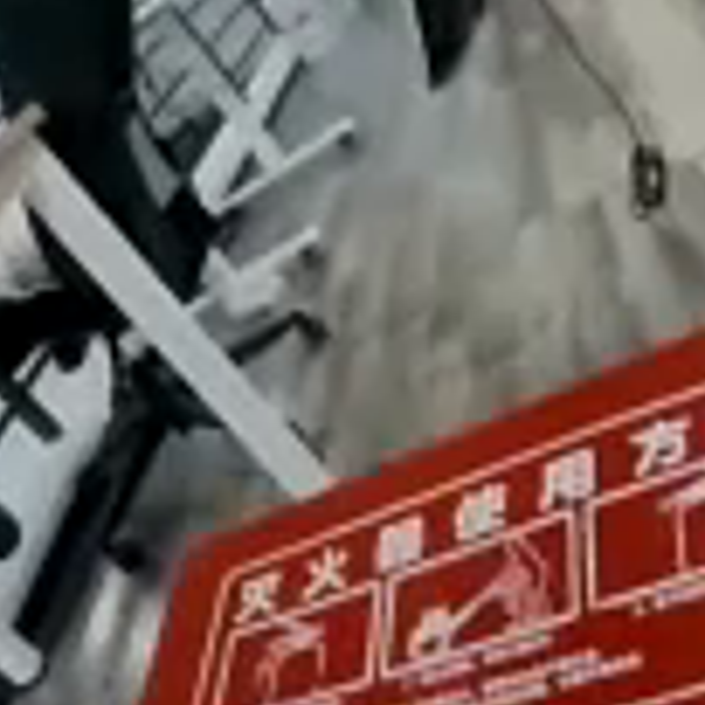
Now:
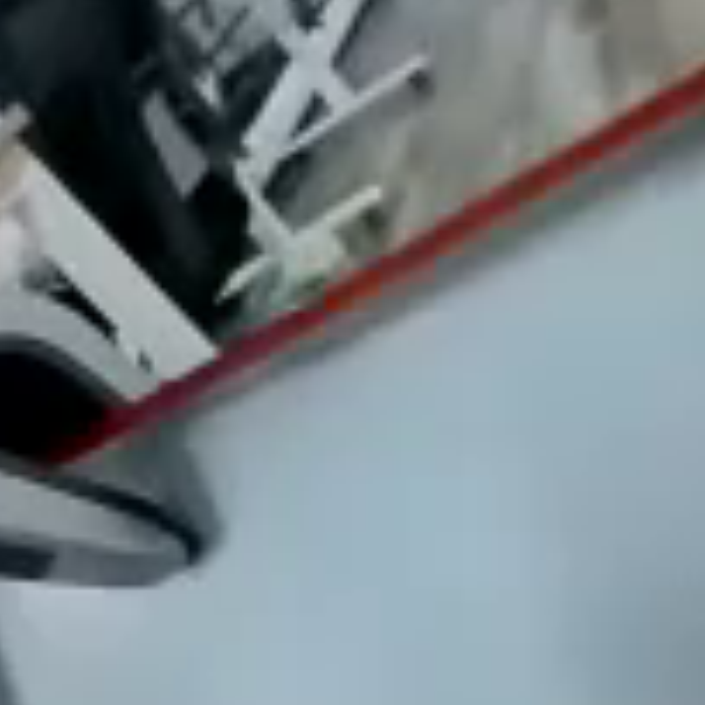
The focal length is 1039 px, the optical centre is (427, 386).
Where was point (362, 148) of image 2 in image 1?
[296, 201]
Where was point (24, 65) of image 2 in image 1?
[37, 73]
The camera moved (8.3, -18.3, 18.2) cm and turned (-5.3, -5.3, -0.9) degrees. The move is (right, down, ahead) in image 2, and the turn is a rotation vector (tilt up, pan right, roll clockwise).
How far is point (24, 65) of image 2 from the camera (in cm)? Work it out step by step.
Match in image 1: (37, 73)
Lens distortion: too large to triangulate
Depth by eye ≈ 131.3 cm
